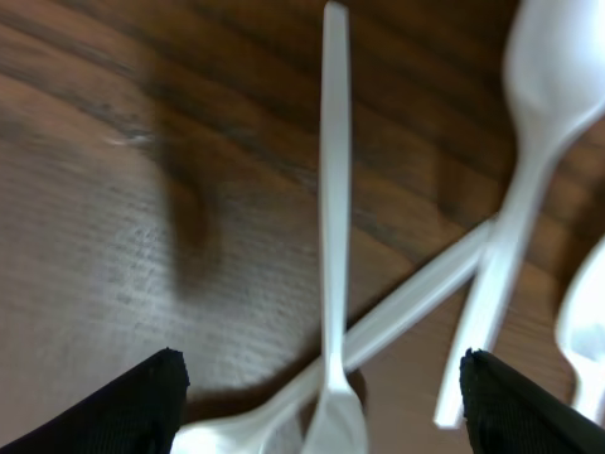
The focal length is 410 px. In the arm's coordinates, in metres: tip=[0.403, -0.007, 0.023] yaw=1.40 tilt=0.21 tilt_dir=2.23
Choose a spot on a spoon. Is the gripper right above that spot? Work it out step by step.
Spoon: pixel (584, 42)
Spot straight below the gripper: (301, 304)
Gap right in the picture: about 0.070 m
Gap up in the picture: about 0.076 m
Picture right, in the arm's axes = (cos(yaw), sin(yaw)) = (cos(1.40), sin(1.40)) = (0.170, 0.985)
Picture up, in the arm's axes = (-sin(yaw), cos(yaw)) = (-0.985, 0.170)
Move = gap right * picture right + gap up * picture up = 0.070 * (0.170, 0.985) + 0.076 * (-0.985, 0.170) = (-0.063, 0.082) m
Goal = tip + move = (0.403, -0.007) + (-0.063, 0.082) = (0.340, 0.075) m
Distance to move = sqrt((-0.063)^2 + 0.082^2) = 0.103 m
Lined up (within 0.02 m)? 0.103 >= 0.02, so no
